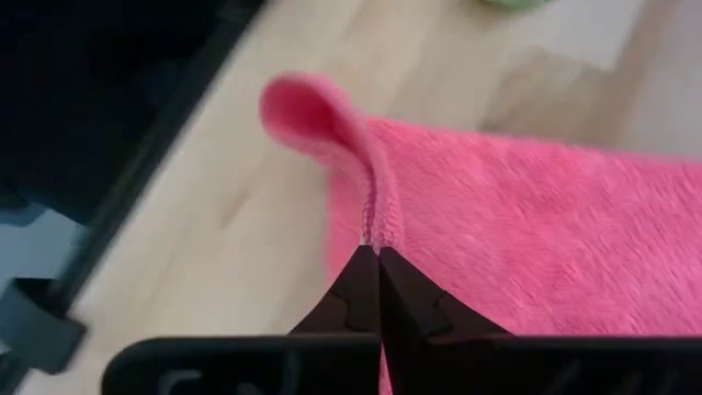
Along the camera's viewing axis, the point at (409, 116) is 19 cm out.
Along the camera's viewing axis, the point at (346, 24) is 21 cm out.
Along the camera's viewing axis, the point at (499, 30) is 19 cm out.
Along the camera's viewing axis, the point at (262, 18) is 22 cm out.
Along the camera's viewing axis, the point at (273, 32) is 21 cm out.
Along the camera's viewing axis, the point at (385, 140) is 17 cm out.
